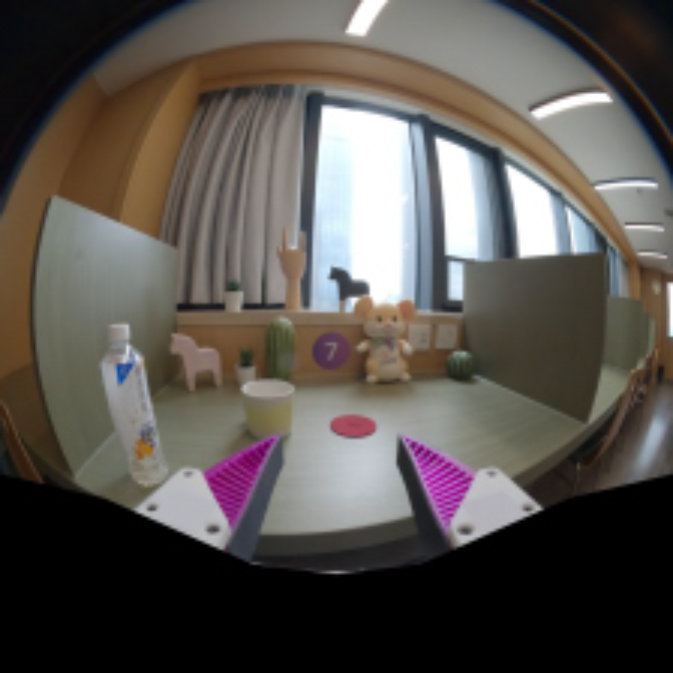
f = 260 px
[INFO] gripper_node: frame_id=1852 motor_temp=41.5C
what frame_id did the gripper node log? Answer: The gripper node logged frame_id 1852.
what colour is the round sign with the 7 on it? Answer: The round sign is purple.
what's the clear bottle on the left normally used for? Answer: It's normally used for holding a drink.
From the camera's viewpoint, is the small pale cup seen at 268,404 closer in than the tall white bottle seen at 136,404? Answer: No.
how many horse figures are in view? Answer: There are two horse figures in view.
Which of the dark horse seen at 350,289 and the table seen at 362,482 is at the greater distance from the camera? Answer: That would be the dark horse.
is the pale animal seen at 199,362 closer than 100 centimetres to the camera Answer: Yes.
